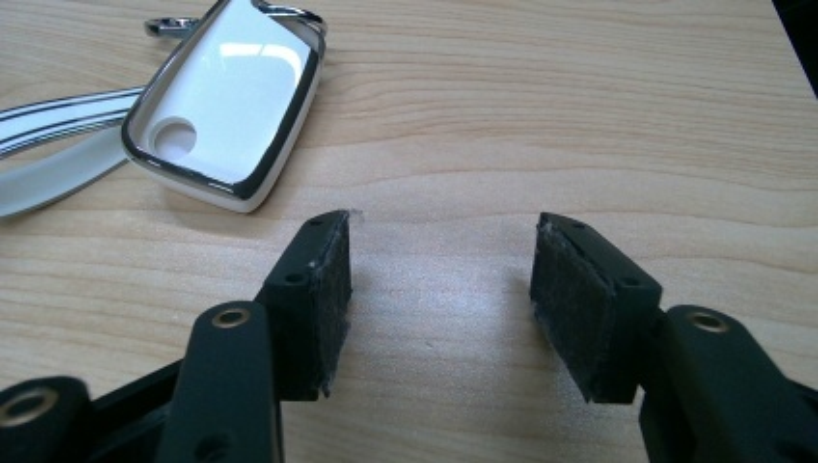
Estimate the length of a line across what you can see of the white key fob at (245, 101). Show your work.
Real span ≈ 4.1 cm
Edge pixels: (166, 62), (297, 128)
Span in the image = sqrt((297 - 166)^2 + (128 - 62)^2) = 147 px
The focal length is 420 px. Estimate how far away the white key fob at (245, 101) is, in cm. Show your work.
Depth = focal length * real span / span in the image = 420 * 4.1 / 147 = 11.7 cm
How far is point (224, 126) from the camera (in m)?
0.117
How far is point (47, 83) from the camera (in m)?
0.147
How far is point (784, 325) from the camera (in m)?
0.108
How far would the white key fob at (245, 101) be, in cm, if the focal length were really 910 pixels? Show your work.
Depth = focal length * real span / span in the image = 910 * 4.1 / 147 = 25.4 cm
